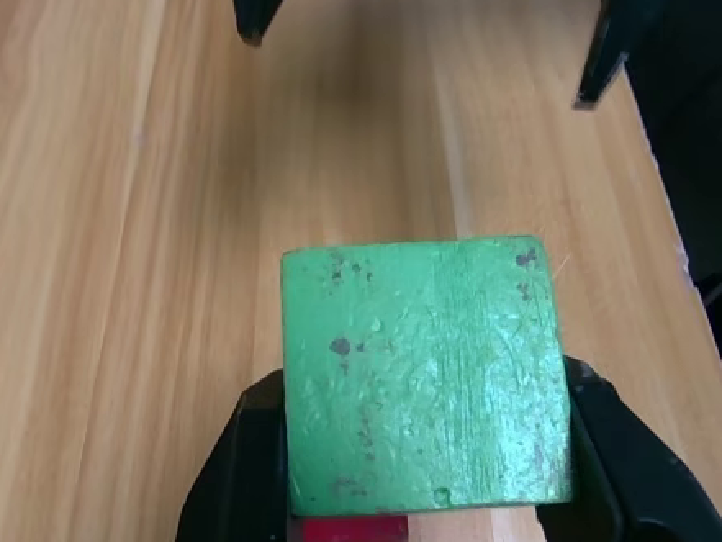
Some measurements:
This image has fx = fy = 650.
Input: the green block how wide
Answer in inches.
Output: 1.6
